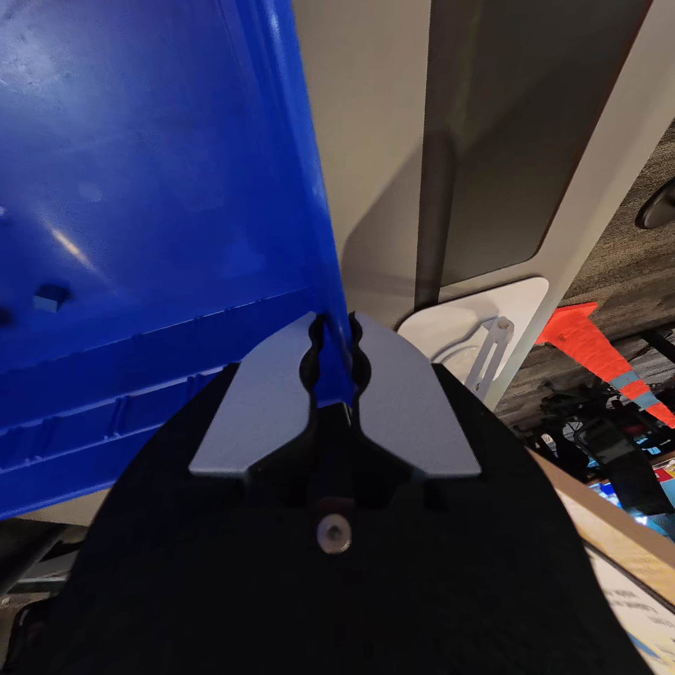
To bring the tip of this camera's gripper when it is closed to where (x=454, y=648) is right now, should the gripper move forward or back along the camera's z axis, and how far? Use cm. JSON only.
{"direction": "back", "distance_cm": 10.5}

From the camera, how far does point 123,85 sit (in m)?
0.12

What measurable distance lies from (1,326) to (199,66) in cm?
19.5

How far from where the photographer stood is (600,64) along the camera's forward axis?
15.7cm

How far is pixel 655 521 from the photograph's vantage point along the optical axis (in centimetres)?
263.7

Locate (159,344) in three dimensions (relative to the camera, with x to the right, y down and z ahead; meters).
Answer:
(-0.121, 0.005, 0.192)

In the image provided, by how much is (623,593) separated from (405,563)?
18.7 centimetres

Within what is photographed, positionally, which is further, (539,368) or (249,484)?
(539,368)

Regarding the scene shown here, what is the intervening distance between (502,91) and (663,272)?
90.02 inches

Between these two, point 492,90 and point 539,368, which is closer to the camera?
point 492,90

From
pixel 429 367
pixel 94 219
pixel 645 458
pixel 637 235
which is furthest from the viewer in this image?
pixel 645 458

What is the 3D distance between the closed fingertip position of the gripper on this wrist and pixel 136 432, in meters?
0.13

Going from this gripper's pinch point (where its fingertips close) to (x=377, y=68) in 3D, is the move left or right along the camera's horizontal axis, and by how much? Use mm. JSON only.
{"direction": "right", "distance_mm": 20}

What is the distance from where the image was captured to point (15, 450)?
0.531 ft

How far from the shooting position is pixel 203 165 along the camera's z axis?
0.14 meters

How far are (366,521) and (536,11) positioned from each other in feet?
0.73

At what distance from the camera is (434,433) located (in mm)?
71

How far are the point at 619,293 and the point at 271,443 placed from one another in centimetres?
230.9

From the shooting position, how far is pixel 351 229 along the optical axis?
19.5 centimetres

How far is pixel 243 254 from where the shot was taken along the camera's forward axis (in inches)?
7.00

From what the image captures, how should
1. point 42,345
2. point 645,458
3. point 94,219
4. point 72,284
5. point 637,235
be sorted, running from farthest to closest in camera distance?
point 645,458 > point 637,235 > point 42,345 > point 72,284 > point 94,219

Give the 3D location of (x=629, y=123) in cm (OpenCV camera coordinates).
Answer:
(19.2, -14.1, 18.6)

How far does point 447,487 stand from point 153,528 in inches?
2.30

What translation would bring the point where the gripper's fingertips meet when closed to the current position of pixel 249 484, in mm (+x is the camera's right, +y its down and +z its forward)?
(-18, 42, -82)

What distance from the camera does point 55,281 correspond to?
16.6 centimetres

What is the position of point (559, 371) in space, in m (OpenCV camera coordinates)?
(1.824, 0.282, 2.330)
